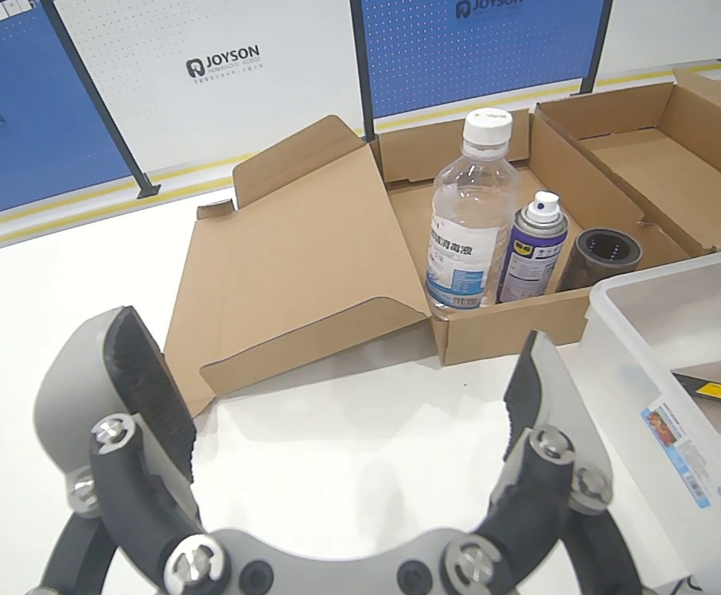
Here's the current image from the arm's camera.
Could you estimate how far the bottle carton at pixel 508,331 is from the camera? (in m) Format: JSON -> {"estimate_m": 0.316}
From the camera's viewpoint, is the point at 663,61 closer in than the point at 482,254? Format: JSON -> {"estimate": false}
Tell me the distance between the bottle carton at pixel 508,331 and the point at 663,61. (in m) Format: JSON -> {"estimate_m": 3.231}
Tell me if the point at 35,180 is farther away than the point at 581,201. Format: JSON -> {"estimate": true}
Please estimate how far the point at 13,146 lies from the point at 482,254. (in m) Format: JSON -> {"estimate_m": 2.897}
Compared with the point at 342,542, is the point at 640,187 farther from the camera? Format: JSON -> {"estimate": true}
distance from camera to the point at 13,146? (in m) Format: JSON -> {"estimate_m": 2.042}
